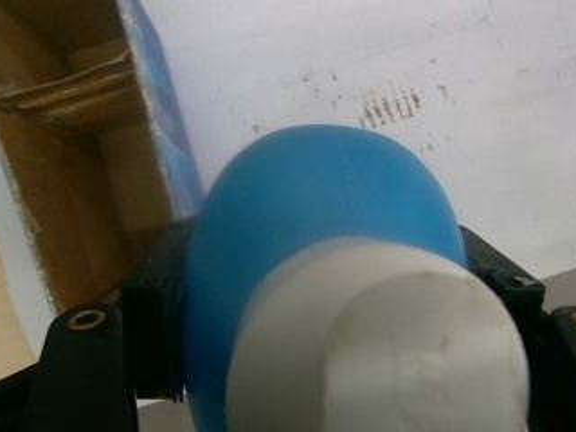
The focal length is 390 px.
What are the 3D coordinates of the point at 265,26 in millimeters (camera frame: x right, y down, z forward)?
(-25, -205, 421)

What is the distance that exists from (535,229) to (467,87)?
0.18m

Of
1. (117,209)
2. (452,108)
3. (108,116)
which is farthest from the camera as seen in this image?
(452,108)

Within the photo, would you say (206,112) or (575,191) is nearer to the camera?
(206,112)

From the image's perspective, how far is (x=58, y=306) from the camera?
259 millimetres

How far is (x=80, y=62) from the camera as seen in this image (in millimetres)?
401

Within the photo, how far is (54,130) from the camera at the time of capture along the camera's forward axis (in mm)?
318

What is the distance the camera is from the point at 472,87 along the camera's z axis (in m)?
0.45

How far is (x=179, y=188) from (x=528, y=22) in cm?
43.6

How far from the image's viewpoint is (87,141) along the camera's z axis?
37.9 centimetres

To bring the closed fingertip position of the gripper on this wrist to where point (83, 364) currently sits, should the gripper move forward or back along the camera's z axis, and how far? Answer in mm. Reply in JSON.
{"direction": "back", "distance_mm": 55}

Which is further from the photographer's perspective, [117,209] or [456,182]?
[456,182]

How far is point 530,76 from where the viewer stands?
0.45m

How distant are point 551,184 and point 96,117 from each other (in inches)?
19.46

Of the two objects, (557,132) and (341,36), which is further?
(557,132)

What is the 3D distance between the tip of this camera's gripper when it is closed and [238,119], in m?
0.33

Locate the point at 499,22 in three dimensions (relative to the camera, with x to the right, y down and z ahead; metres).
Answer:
(0.237, -0.218, 0.445)

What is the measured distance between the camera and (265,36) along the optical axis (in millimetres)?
421

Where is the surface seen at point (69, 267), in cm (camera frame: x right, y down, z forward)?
(-16.3, 3.8, 28.4)

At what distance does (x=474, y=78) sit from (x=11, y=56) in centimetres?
45.0

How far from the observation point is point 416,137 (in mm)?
442

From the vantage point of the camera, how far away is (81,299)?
290 mm

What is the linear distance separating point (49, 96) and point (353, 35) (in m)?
0.31

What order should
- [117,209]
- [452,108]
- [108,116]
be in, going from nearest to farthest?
[108,116]
[117,209]
[452,108]

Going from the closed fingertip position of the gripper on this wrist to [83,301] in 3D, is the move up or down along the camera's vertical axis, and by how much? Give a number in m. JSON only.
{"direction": "down", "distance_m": 0.058}

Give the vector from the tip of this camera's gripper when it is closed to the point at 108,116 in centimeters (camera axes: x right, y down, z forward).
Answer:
(-17.1, -10.0, 24.1)

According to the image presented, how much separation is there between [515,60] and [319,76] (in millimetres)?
225
